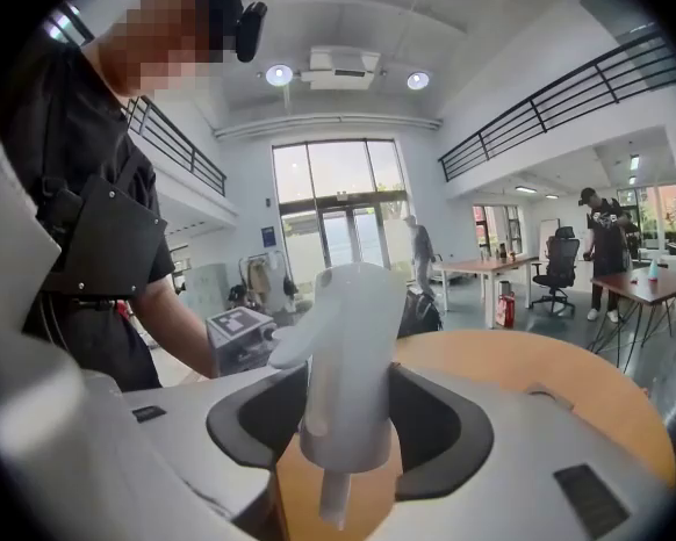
line length point (227, 201) to point (358, 224) (metres)	4.3
est. distance point (283, 143) to point (481, 375) (metres)	7.4
viewer distance to point (358, 224) (metres)	6.1
camera-to-point (191, 209) distance (metres)	2.9
depth to point (272, 244) (metres)	5.4
distance from camera to point (283, 143) (metres)	5.4
point (227, 201) depth (metres)	4.3
